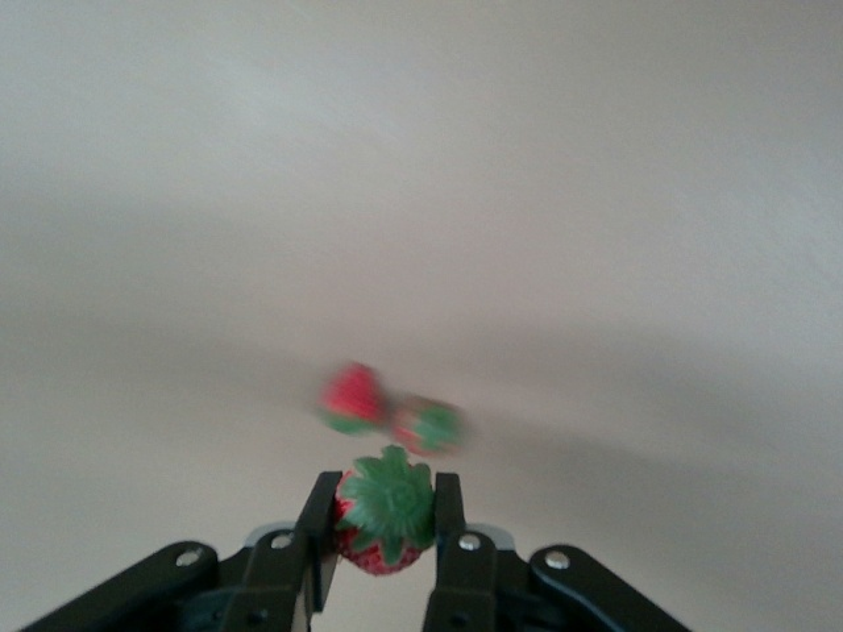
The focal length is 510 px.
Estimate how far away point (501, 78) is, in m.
0.260
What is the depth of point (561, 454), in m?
0.297
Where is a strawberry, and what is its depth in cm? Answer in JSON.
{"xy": [385, 497], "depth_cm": 13.9}
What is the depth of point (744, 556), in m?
0.298
